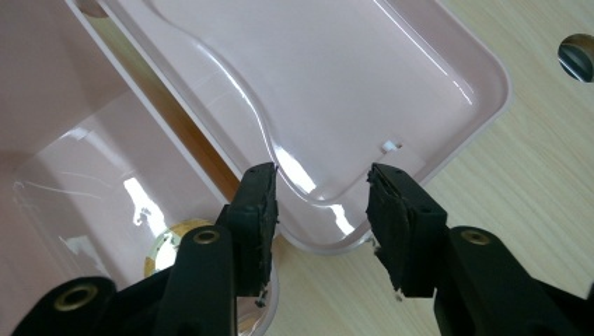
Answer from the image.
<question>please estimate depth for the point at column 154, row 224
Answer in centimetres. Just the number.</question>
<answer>24.9</answer>
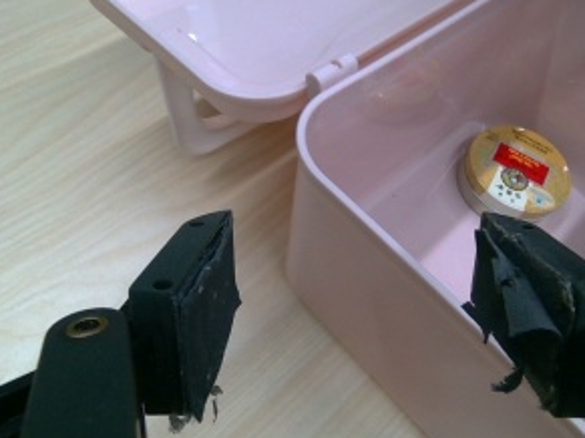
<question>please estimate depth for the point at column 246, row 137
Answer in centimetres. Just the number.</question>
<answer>30.3</answer>
